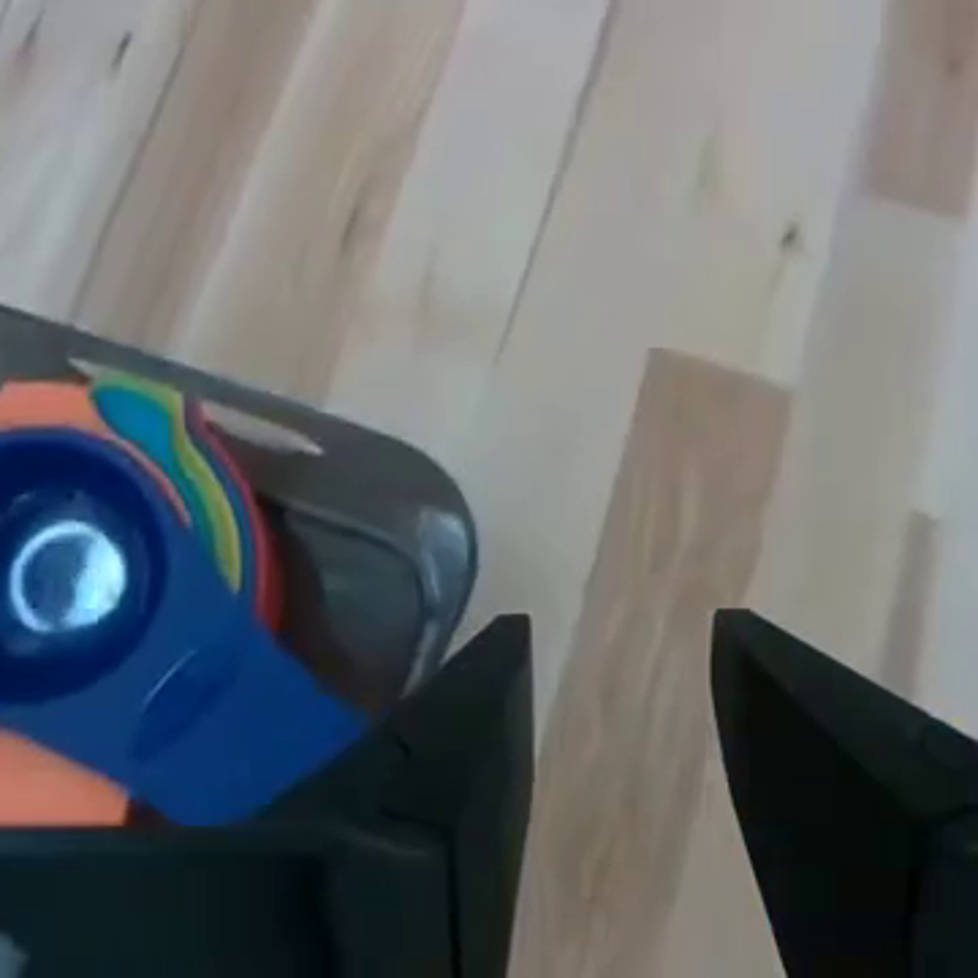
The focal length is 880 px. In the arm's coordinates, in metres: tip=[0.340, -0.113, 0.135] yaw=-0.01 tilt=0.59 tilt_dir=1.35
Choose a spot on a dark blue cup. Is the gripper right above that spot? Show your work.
Dark blue cup: at (47, 582)
Spot straight below the gripper: (508, 678)
Gap right in the picture ≈ -0.098 m
Gap up in the picture ≈ 0.016 m
Picture right, in the arm's axes = (cos(yaw), sin(yaw)) = (cos(-0.01), sin(-0.01)) = (1.000, -0.010)
Picture up, in the arm's axes = (-sin(yaw), cos(yaw)) = (0.010, 1.000)
Move = gap right * picture right + gap up * picture up = -0.098 * (1.000, -0.010) + 0.016 * (0.010, 1.000) = (-0.098, 0.017) m
Goal = tip + move = (0.340, -0.113) + (-0.098, 0.017) = (0.242, -0.096) m
Length of the move = sqrt((-0.098)^2 + 0.017^2) = 0.099 m
Lined up (within 0.02 m)? 0.099 >= 0.02, so no
